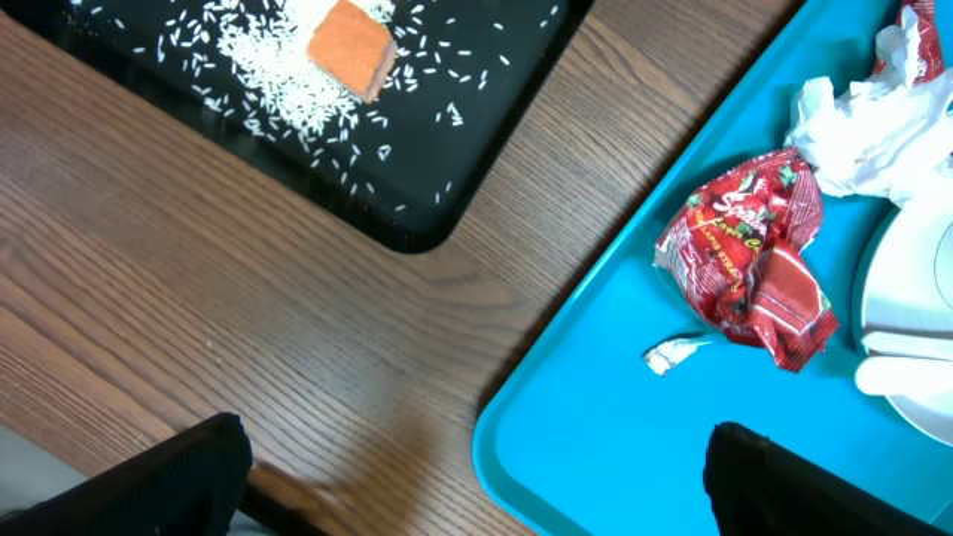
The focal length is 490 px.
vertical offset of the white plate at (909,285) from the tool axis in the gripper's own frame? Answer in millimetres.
down by 64

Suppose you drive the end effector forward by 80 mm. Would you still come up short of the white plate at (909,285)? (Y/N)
Y

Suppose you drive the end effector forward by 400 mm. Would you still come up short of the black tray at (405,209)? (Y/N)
N

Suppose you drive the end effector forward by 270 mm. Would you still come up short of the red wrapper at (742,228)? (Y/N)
N

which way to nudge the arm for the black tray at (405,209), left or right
left

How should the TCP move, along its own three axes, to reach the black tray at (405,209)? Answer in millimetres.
left by 43 / down by 23 / forward by 206

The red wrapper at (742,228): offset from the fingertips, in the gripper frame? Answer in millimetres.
right by 150 / down by 27 / forward by 184

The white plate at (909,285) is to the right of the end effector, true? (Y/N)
Y

